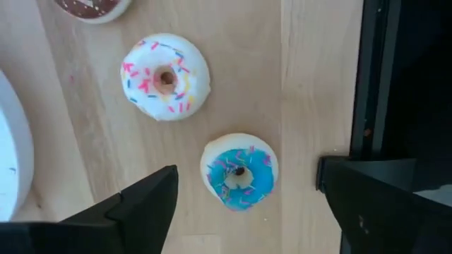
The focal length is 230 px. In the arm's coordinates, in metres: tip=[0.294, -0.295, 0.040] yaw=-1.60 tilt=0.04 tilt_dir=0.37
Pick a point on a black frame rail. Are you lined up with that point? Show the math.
Black frame rail: pixel (373, 84)
Going straight down, the gripper lands at: (246, 151)
Gap right in the picture ≈ 0.077 m
Gap up in the picture ≈ 0.036 m
Picture right, in the arm's axes = (cos(yaw), sin(yaw)) = (cos(-1.60), sin(-1.60)) = (-0.029, -1.000)
Picture up, in the arm's axes = (-sin(yaw), cos(yaw)) = (1.000, -0.029)
Move = gap right × picture right + gap up × picture up = 0.077 × (-0.029, -1.000) + 0.036 × (1.000, -0.029) = (0.034, -0.078) m
New position = tip + move = (0.294, -0.295) + (0.034, -0.078) = (0.328, -0.373) m
Distance to move = √(0.034² + (-0.078)²) = 0.085 m
Lined up (within 0.02 m)? 0.085 ≥ 0.02, so no
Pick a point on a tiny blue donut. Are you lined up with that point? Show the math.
Tiny blue donut: pixel (240, 171)
Going straight down, the gripper lands at: (246, 151)
Gap right in the picture ≈ -0.003 m
Gap up in the picture ≈ -0.020 m
Picture right, in the arm's axes = (cos(yaw), sin(yaw)) = (cos(-1.60), sin(-1.60)) = (-0.029, -1.000)
Picture up, in the arm's axes = (-sin(yaw), cos(yaw)) = (1.000, -0.029)
Move = gap right × picture right + gap up × picture up = -0.003 × (-0.029, -1.000) + (-0.020) × (1.000, -0.029) = (-0.020, 0.004) m
New position = tip + move = (0.294, -0.295) + (-0.020, 0.004) = (0.274, -0.291) m
Distance to move = √((-0.020)² + 0.004²) = 0.02040 m
Lined up (within 0.02 m)? 0.02040 ≥ 0.02, so no
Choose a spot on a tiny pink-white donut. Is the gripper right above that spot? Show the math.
Tiny pink-white donut: pixel (166, 76)
Going straight down, the gripper lands at: (246, 151)
Gap right in the picture ≈ -0.047 m
Gap up in the picture ≈ 0.041 m
Picture right, in the arm's axes = (cos(yaw), sin(yaw)) = (cos(-1.60), sin(-1.60)) = (-0.029, -1.000)
Picture up, in the arm's axes = (-sin(yaw), cos(yaw)) = (1.000, -0.029)
Move = gap right × picture right + gap up × picture up = -0.047 × (-0.029, -1.000) + 0.041 × (1.000, -0.029) = (0.042, 0.046) m
New position = tip + move = (0.294, -0.295) + (0.042, 0.046) = (0.336, -0.249) m
Distance to move = √(0.042² + 0.046²) = 0.062 m
Lined up (within 0.02 m)? 0.062 ≥ 0.02, so no
